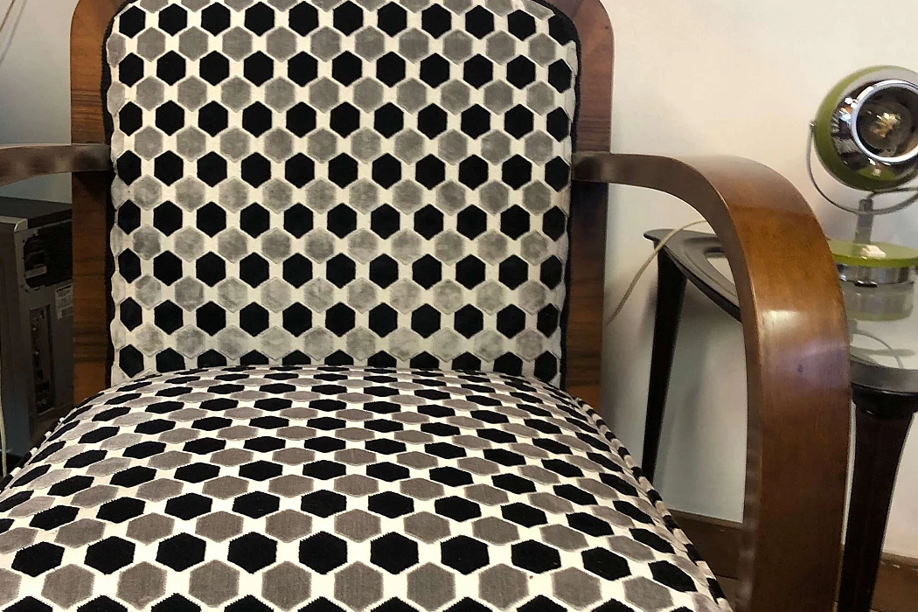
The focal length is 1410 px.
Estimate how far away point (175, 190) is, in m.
1.25
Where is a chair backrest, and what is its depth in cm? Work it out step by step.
Location: (341, 140)
Edges: (77, 135), (605, 144)
Size in pixels = √((605 - 77)² + (144 - 135)²) = 528 px
Physical size ≈ 47.2 cm
Distance from the camera = focal length · physical size / size in pixels = 1410 · 47.2 / 528 = 126.0 cm
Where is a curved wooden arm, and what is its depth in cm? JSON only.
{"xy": [772, 477], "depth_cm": 88.6}
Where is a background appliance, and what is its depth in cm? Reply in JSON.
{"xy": [20, 322], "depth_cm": 160.1}
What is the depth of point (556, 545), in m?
0.92
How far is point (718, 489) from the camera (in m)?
1.59
